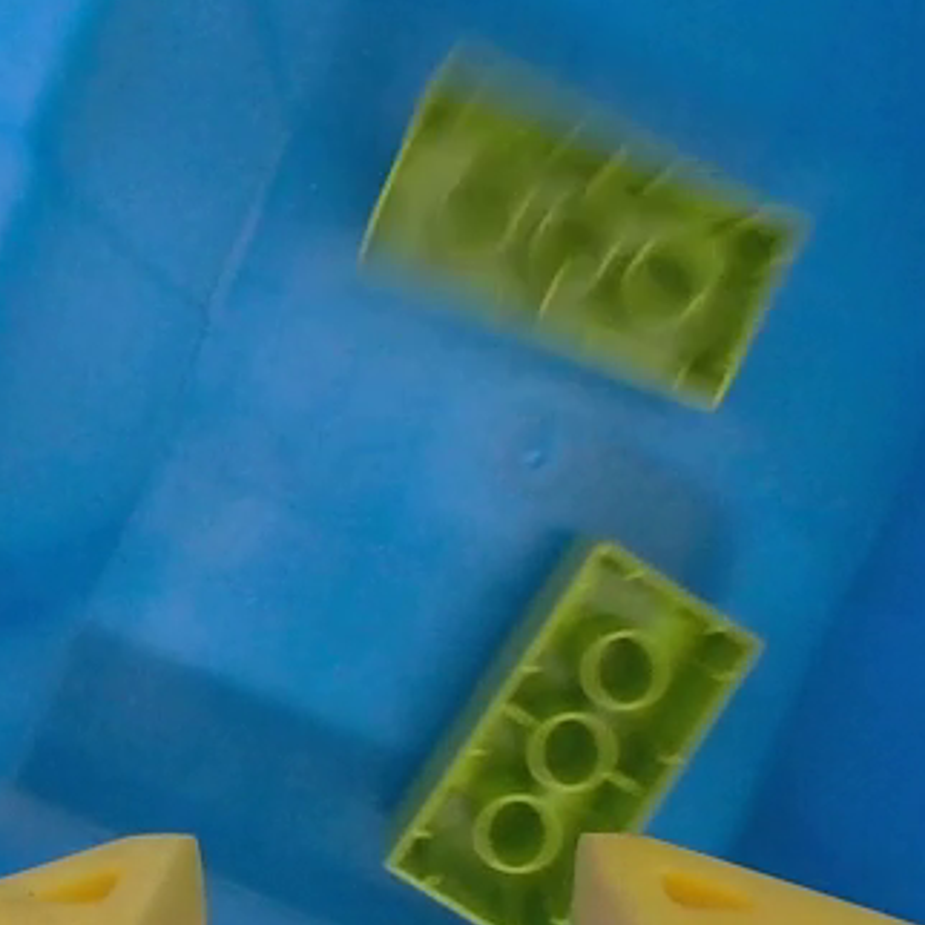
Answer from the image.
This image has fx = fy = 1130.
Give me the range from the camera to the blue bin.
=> Roughly 201 millimetres.
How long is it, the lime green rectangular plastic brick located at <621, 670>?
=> My estimate is 63 millimetres.
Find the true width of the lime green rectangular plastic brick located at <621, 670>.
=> 34 millimetres
